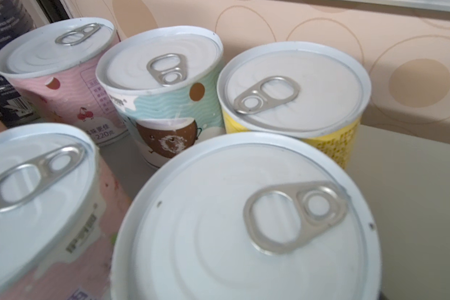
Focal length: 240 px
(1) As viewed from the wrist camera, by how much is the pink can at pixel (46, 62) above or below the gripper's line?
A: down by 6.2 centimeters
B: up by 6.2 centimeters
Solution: B: up by 6.2 centimeters
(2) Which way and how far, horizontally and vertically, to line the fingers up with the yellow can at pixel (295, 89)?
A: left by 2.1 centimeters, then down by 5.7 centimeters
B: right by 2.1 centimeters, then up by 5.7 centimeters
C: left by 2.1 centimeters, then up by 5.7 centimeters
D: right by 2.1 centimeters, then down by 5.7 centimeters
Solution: B: right by 2.1 centimeters, then up by 5.7 centimeters
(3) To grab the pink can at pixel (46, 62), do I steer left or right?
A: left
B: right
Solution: A: left
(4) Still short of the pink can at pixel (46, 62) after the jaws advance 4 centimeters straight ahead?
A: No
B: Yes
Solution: B: Yes
